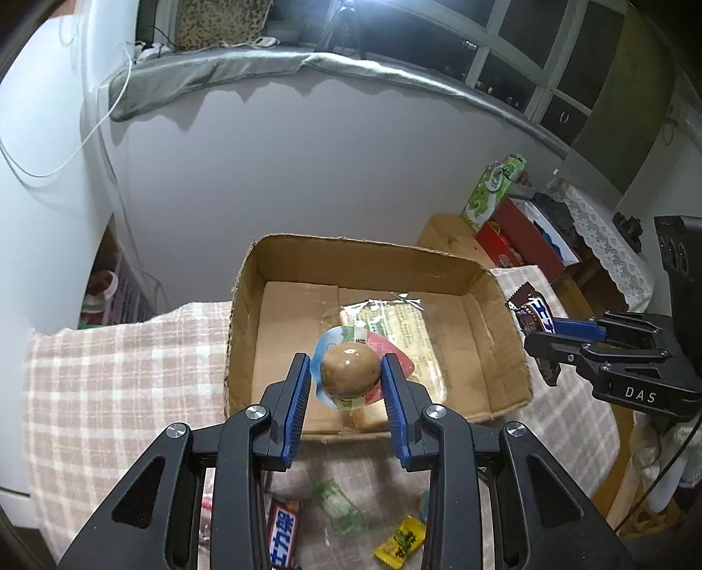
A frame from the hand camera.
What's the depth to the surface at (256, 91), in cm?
39.9
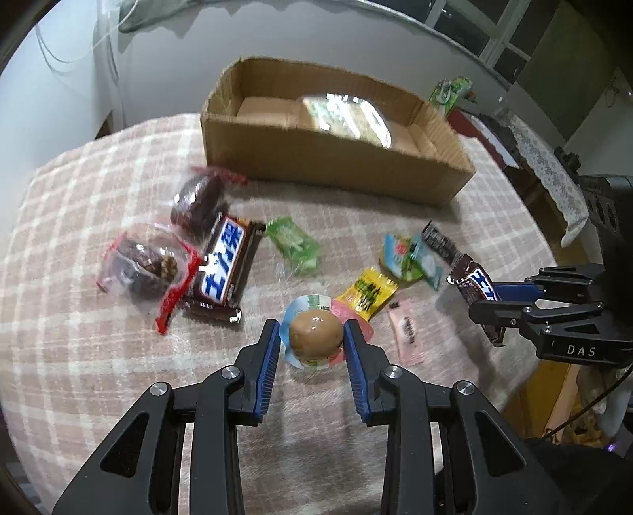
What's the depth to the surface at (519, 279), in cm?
22.9
